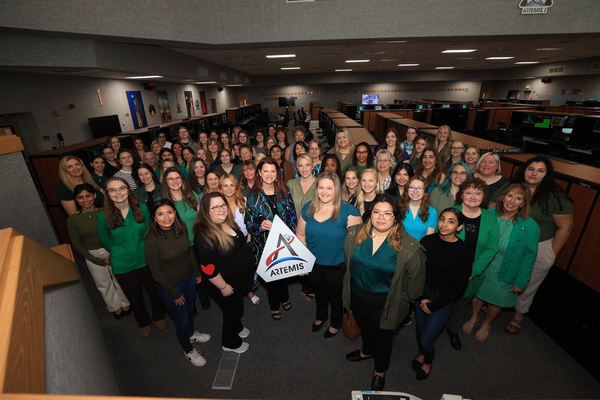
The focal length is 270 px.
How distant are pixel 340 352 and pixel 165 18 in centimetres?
593

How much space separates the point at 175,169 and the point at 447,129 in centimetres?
472

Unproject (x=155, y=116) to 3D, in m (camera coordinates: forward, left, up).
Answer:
(11.91, 6.45, 3.71)

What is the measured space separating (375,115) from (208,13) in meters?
8.79

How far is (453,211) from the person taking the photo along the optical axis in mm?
2256

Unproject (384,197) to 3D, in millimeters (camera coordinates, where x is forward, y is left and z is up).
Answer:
(2125, -670, 22)

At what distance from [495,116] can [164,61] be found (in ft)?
39.2

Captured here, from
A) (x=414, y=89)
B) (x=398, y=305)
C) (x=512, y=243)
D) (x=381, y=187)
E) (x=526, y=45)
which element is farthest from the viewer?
(x=414, y=89)

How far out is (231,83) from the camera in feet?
47.4

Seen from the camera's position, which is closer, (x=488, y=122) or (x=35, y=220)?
(x=35, y=220)

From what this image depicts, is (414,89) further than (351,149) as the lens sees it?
Yes

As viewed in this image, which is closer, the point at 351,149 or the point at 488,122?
the point at 351,149

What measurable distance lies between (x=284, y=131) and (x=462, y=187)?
4134 millimetres

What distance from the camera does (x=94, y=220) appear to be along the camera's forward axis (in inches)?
114

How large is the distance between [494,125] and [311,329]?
11758mm

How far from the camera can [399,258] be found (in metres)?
2.08

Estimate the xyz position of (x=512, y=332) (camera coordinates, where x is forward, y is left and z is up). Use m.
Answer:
(3.06, -2.44, -1.52)

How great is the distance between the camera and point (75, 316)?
1.09 meters

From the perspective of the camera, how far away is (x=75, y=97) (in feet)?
25.8

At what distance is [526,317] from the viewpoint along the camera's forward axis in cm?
333

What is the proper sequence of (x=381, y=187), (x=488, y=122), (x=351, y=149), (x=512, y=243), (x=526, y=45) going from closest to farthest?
(x=512, y=243)
(x=381, y=187)
(x=351, y=149)
(x=526, y=45)
(x=488, y=122)

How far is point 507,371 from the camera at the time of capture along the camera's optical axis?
2.65 meters

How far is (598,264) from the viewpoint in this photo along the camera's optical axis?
8.80 feet
